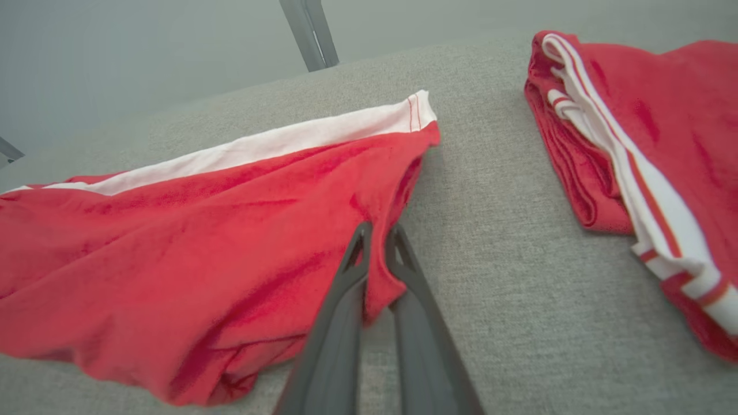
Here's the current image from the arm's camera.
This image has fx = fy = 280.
Q1. which is nearer, the spot at (493, 71) or the red shorts at (202, 242)
A1. The red shorts at (202, 242)

Q2. What is the depth value of the folded garment at (629, 149)? No need to be exact.
A2. About 125 millimeters

Q3. Camera-wise, the spot at (668, 42) or the spot at (511, 193), which is closer?
A3. The spot at (511, 193)

